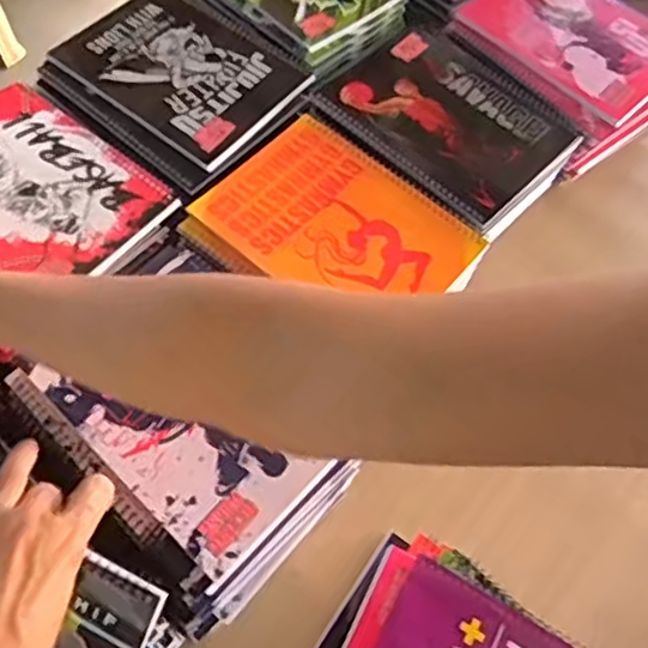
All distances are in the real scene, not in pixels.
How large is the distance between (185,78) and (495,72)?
30.6cm

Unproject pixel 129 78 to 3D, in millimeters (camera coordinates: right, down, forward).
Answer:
(-178, -225, 654)

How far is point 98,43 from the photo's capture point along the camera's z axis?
2.201 ft

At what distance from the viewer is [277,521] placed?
1.577 feet

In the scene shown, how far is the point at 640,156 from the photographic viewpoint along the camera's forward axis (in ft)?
2.81

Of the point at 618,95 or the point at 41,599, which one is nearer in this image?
the point at 41,599

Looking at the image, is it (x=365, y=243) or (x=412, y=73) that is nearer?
(x=365, y=243)

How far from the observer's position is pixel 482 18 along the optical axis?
0.74m

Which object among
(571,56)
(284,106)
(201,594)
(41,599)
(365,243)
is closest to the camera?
(41,599)

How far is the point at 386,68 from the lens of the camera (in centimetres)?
69.7

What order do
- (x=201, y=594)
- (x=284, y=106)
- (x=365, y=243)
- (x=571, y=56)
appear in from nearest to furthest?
(x=201, y=594) → (x=365, y=243) → (x=284, y=106) → (x=571, y=56)

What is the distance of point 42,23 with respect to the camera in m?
2.22

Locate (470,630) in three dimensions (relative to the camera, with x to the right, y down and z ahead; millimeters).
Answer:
(95, 198, 512)

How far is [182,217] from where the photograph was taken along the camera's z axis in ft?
1.96

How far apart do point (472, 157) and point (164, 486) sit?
1.250 ft

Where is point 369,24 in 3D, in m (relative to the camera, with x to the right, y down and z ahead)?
(0.047, -0.312, 0.745)

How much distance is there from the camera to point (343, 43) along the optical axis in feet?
2.41

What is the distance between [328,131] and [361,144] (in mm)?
31

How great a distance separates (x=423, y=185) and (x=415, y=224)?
44 millimetres

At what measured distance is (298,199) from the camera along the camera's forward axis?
24.06 inches

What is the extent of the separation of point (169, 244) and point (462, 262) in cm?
24.1

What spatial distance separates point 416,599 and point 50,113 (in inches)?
18.95

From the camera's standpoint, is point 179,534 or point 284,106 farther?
point 284,106
